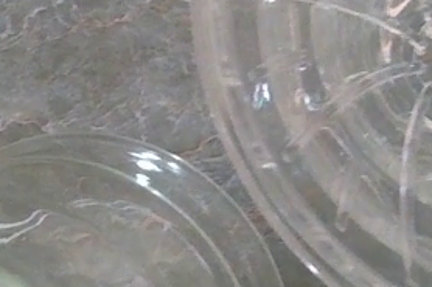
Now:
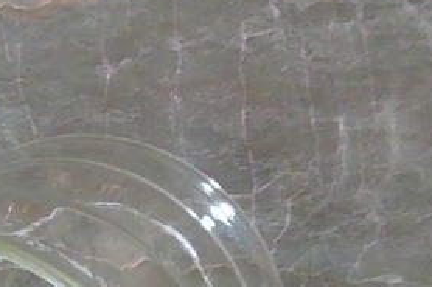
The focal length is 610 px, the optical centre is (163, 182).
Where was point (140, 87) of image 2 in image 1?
out of view
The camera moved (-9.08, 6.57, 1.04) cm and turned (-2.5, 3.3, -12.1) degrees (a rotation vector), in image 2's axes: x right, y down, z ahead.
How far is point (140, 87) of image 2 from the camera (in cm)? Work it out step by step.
Match in image 1: out of view, so can't triangulate
Depth by eye ~ 17.6 cm
